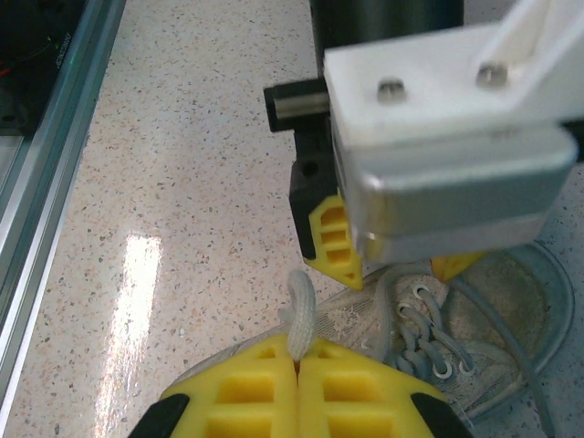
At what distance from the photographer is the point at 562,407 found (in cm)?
21.2

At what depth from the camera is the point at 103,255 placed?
253mm

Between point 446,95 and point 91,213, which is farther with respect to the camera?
point 91,213

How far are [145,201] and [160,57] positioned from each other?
0.160 m

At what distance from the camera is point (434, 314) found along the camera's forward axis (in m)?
0.186

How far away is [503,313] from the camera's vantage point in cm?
19.4

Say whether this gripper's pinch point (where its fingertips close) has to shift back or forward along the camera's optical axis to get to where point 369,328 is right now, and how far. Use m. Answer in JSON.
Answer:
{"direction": "forward", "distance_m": 0.088}

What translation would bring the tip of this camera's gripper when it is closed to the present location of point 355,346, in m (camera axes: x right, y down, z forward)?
(0.029, 0.025, 0.079)

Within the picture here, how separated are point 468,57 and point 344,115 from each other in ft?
0.104

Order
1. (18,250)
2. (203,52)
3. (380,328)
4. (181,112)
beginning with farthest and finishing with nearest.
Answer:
(203,52), (181,112), (18,250), (380,328)

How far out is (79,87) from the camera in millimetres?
325

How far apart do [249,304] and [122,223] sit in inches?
4.51

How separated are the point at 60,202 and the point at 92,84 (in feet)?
0.410

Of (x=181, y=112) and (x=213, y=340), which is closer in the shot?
(x=213, y=340)

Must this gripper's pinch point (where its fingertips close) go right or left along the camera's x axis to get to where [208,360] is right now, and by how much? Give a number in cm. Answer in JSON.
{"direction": "left", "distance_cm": 5.4}

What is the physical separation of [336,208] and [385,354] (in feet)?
0.242

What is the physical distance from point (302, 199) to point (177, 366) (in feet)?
0.492

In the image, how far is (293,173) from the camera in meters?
0.138

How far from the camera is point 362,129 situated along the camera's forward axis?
0.220 ft

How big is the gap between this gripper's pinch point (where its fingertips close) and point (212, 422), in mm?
38

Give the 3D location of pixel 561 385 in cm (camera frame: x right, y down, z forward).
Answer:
(16.5, 10.0, 21.7)

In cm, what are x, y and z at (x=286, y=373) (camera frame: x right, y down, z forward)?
(-0.1, 3.0, 7.0)

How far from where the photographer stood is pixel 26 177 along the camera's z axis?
0.282m

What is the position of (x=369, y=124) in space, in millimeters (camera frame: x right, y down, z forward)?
(14, -18, 67)

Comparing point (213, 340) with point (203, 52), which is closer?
point (213, 340)

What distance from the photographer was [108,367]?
0.221 m

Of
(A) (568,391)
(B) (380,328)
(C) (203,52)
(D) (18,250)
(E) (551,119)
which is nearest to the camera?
(E) (551,119)
